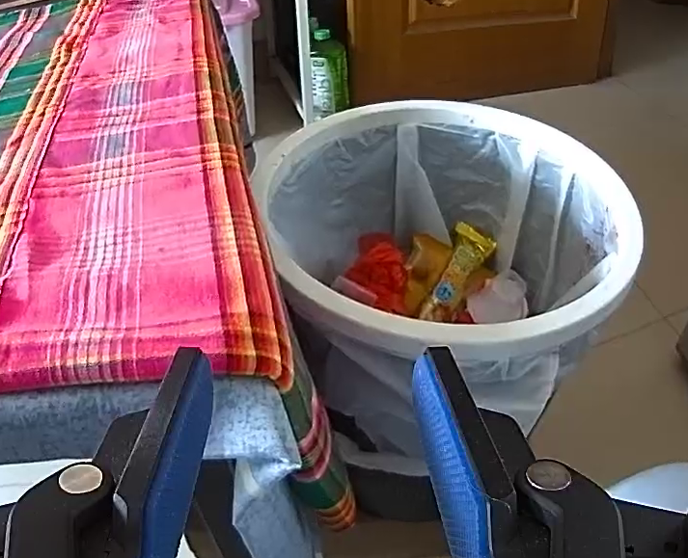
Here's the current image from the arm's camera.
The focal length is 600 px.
Q: Check which of the spot at (606, 400) and the desk at (81, 187) is farther from the camera.
A: the spot at (606, 400)
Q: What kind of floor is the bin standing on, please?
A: A beige tiled floor
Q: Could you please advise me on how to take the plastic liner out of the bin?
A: Gather the top edges together and lift slowly so the liner doesn't tear or spill.
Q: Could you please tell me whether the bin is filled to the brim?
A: No, it isn't.
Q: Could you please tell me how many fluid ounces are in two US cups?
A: 16 US fluid ounces
